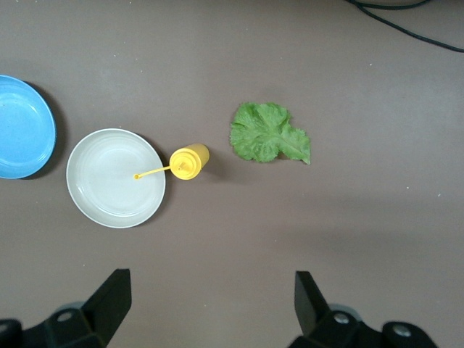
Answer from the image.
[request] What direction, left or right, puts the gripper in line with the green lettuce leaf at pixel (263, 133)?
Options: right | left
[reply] right
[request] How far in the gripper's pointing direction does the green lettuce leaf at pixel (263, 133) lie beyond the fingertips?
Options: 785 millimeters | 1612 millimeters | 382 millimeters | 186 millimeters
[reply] 382 millimeters
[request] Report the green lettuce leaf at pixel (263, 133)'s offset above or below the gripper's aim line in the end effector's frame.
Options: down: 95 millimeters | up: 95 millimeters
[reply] up: 95 millimeters
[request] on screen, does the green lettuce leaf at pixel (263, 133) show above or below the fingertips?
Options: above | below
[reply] above
